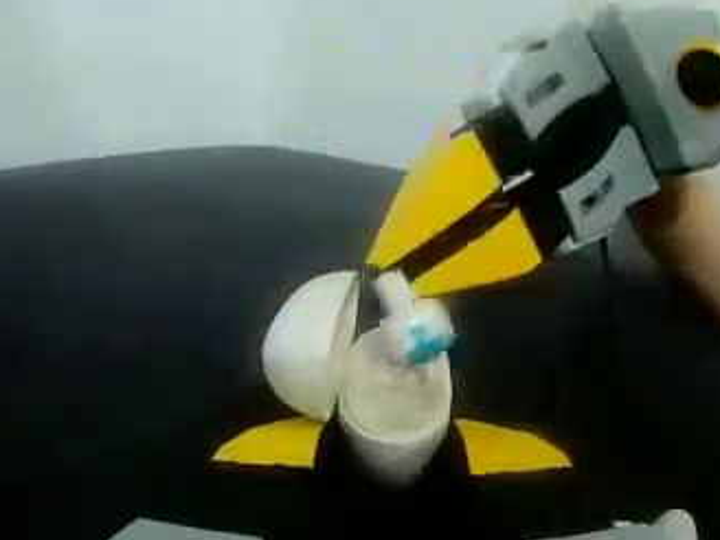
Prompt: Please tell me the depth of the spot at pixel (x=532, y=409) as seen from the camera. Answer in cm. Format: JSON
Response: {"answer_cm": 16.6}

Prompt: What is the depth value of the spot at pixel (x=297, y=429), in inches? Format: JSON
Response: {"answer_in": 4.2}

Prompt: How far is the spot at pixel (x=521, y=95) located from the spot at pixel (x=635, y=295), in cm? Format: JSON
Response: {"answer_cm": 21.8}

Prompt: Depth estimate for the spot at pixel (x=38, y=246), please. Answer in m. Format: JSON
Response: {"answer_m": 0.246}

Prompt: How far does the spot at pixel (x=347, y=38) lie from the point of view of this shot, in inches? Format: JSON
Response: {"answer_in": 27.8}

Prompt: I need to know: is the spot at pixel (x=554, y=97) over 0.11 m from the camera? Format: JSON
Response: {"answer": true}

